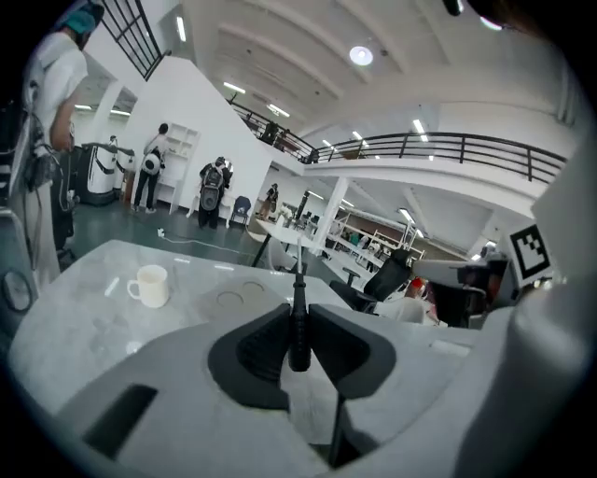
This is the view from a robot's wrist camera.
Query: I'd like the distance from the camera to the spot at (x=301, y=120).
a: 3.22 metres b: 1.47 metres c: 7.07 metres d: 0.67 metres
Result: c: 7.07 metres
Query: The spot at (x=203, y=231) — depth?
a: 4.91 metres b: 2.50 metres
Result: b: 2.50 metres
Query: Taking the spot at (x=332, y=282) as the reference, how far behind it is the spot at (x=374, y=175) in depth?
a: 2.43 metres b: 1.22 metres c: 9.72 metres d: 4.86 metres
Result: b: 1.22 metres
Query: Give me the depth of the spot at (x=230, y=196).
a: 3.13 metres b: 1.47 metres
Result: a: 3.13 metres
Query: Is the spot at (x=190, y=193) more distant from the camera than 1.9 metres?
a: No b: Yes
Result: b: Yes
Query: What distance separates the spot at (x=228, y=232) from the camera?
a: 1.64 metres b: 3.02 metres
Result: b: 3.02 metres
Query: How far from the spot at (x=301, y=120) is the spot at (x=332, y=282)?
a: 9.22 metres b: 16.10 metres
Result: a: 9.22 metres
